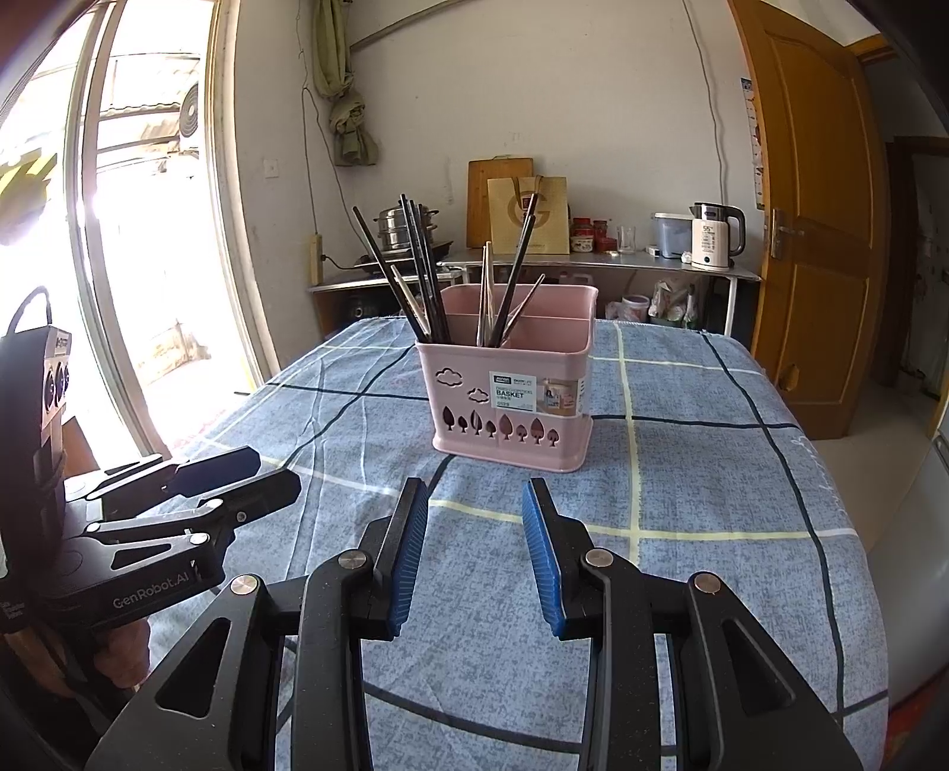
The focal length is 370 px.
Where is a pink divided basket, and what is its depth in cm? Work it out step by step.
Pixel: (532, 421)
Endpoints: (423, 372), (587, 379)
Size in the image = sqrt((587 - 423)^2 + (379 - 372)^2) = 164 px
Real size: about 14.0 cm
Distance = focal length * real size / size in the image = 370 * 14.0 / 164 = 31.6 cm
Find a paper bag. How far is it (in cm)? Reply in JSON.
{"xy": [509, 196], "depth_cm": 127.2}
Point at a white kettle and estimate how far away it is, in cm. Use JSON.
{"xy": [713, 252], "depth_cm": 97.4}
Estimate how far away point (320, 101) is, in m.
1.227
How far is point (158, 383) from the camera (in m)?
2.697
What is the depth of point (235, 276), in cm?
121.0
